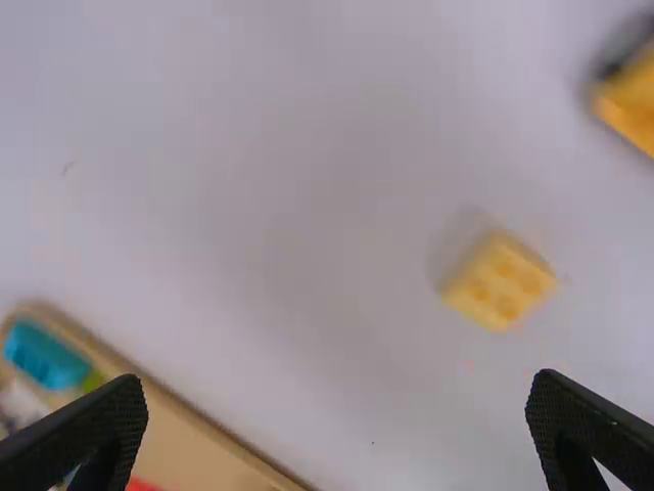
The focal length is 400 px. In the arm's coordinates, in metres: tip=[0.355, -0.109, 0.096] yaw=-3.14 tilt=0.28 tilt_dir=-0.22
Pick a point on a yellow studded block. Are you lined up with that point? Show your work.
Yellow studded block: at (503, 280)
Going straight down, the gripper lands at: (401, 226)
Gap right in the picture ≈ 0.050 m
Gap up in the picture ≈ -0.016 m
Picture right, in the arm's axes = (cos(yaw), sin(yaw)) = (cos(-3.14), sin(-3.14)) = (-1.000, -0.002)
Picture up, in the arm's axes = (-sin(yaw), cos(yaw)) = (0.002, -1.000)
Move = gap right * picture right + gap up * picture up = 0.050 * (-1.000, -0.002) + (-0.016) * (0.002, -1.000) = (-0.050, 0.016) m
Goal = tip + move = (0.355, -0.109) + (-0.050, 0.016) = (0.305, -0.093) m
Distance to move = sqrt((-0.050)^2 + 0.016^2) = 0.052 m
Lined up (within 0.02 m)? 0.052 >= 0.02, so no
